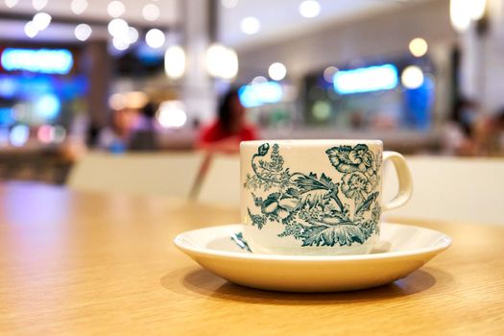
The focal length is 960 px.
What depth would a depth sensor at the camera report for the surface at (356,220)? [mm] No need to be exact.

It's roughly 533 mm from the lens.

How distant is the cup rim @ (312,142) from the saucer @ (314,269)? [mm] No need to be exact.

Close to 83 mm.

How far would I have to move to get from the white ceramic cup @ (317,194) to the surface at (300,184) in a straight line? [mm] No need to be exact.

Roughly 11 mm.

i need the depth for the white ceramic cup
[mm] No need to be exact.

Approximately 525 mm.

